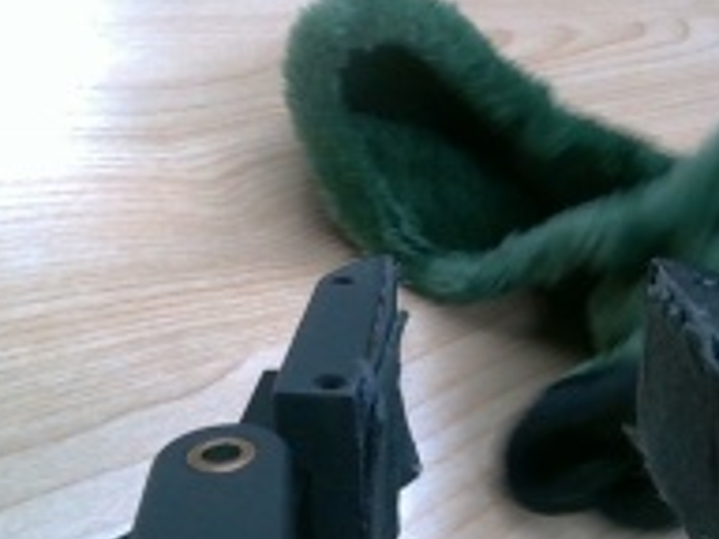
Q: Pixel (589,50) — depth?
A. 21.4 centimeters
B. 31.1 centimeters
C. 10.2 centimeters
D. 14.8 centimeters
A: B
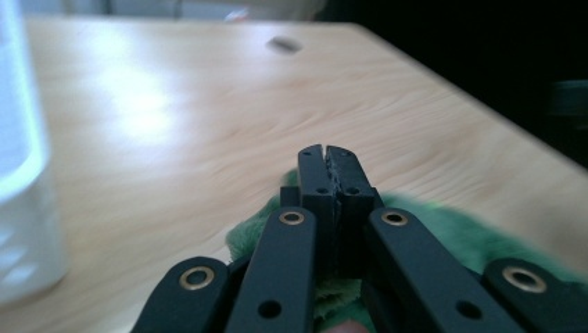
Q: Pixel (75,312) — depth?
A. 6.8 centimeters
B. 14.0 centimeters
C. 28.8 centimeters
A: B
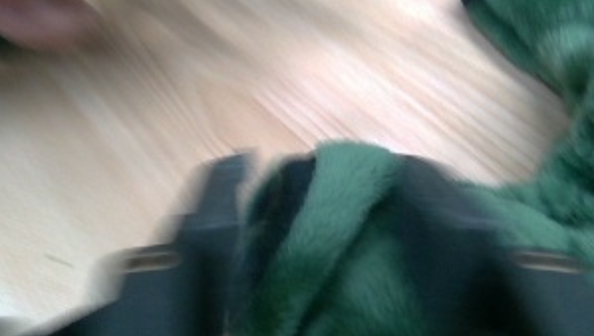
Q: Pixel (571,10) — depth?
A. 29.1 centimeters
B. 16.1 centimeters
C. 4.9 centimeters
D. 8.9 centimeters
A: B
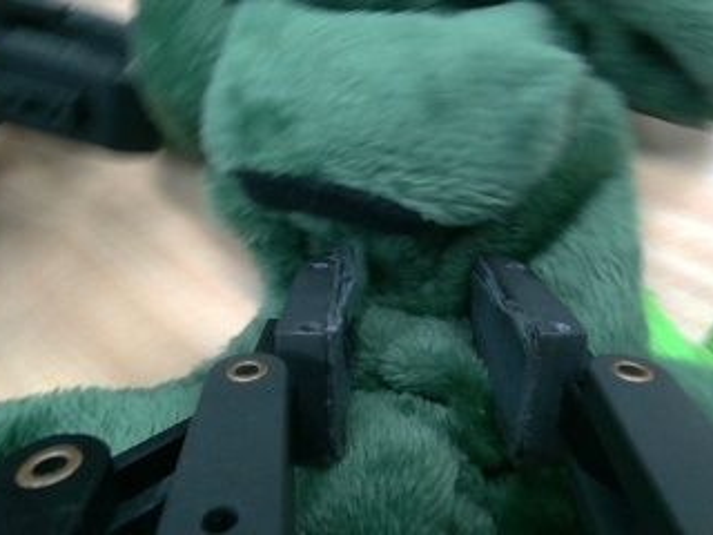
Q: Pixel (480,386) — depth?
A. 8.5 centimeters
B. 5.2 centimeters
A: A
